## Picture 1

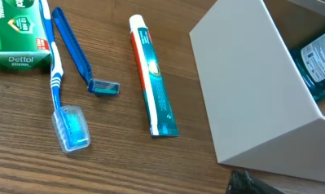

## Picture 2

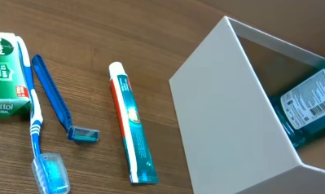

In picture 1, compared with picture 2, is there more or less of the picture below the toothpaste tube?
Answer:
more
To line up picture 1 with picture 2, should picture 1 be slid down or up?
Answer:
down
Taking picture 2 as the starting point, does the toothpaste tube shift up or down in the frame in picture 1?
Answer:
up
